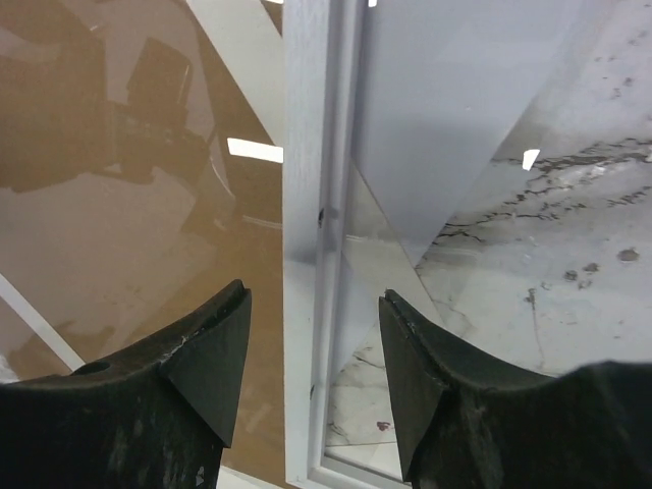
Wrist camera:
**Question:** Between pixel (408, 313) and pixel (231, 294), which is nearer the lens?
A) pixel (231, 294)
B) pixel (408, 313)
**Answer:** B)

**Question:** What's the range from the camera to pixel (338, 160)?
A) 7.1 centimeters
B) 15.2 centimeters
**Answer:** B)

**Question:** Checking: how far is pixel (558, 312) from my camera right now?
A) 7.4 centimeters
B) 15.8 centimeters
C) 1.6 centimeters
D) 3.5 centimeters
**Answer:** B)

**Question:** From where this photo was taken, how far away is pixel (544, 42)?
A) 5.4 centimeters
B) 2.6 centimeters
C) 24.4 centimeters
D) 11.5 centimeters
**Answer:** D)

